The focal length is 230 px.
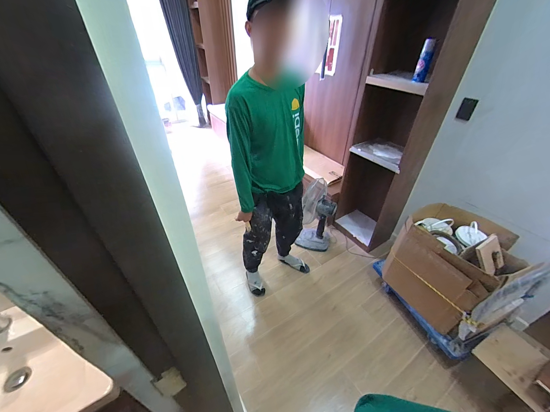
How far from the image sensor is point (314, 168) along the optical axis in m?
2.592

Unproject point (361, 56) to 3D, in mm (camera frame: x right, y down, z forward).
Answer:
(677, -1183, 1826)

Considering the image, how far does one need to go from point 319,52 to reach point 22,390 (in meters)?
2.656

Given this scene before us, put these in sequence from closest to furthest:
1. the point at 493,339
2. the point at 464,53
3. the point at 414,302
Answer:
the point at 464,53, the point at 493,339, the point at 414,302

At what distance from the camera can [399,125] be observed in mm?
1589

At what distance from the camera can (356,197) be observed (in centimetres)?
202.9

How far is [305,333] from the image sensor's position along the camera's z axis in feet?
4.955

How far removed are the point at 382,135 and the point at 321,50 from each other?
99.6 cm

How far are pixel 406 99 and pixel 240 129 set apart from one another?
1.103m

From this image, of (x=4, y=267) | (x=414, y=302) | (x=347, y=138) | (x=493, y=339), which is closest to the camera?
(x=4, y=267)

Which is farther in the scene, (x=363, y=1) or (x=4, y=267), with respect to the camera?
(x=363, y=1)

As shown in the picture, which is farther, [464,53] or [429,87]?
[429,87]

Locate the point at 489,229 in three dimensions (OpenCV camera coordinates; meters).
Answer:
(1.272, 0.137, 1.378)

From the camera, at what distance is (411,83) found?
53.39 inches

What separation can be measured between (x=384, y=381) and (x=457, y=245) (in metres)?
0.902

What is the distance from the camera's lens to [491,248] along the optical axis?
1145mm

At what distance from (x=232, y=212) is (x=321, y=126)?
1299 mm

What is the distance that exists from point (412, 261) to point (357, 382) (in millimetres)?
766

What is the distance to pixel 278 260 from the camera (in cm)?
190.2

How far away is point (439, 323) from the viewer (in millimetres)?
1381

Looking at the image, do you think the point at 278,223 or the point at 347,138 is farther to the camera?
the point at 347,138

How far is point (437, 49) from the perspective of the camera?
1148 millimetres

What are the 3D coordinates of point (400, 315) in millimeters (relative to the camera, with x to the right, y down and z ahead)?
(883, 773, 1630)
